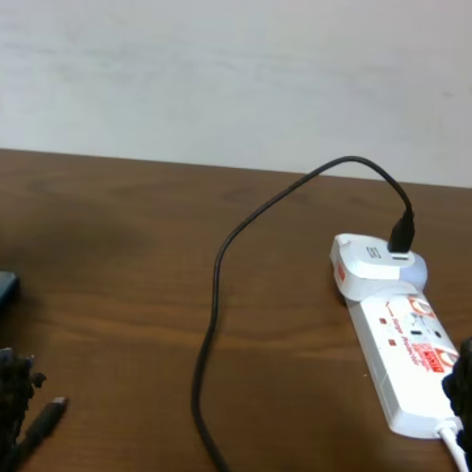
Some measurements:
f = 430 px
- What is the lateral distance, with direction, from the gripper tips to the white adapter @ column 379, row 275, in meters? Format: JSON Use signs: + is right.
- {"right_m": 0.119}
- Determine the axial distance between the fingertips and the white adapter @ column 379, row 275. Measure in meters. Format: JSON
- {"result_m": 0.227}
